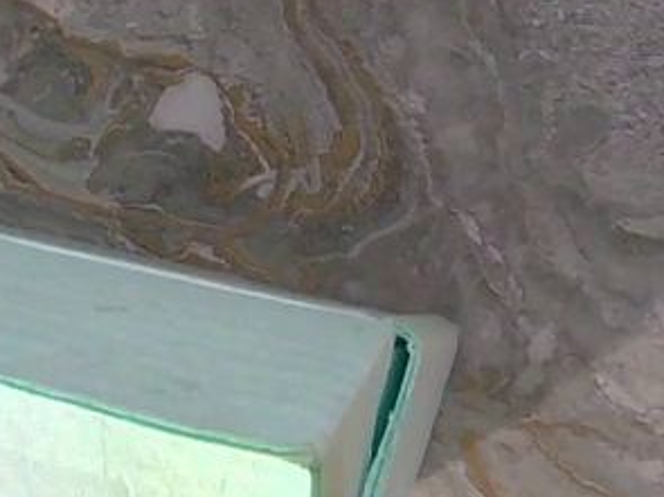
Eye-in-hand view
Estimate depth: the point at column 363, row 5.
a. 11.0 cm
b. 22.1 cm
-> b
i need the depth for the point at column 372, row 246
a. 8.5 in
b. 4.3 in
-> a
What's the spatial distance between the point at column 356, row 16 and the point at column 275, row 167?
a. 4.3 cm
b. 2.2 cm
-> a
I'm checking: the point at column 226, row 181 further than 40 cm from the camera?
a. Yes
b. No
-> b
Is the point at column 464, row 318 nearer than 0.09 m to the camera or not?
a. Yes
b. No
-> b
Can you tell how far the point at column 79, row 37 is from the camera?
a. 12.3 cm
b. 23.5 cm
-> b
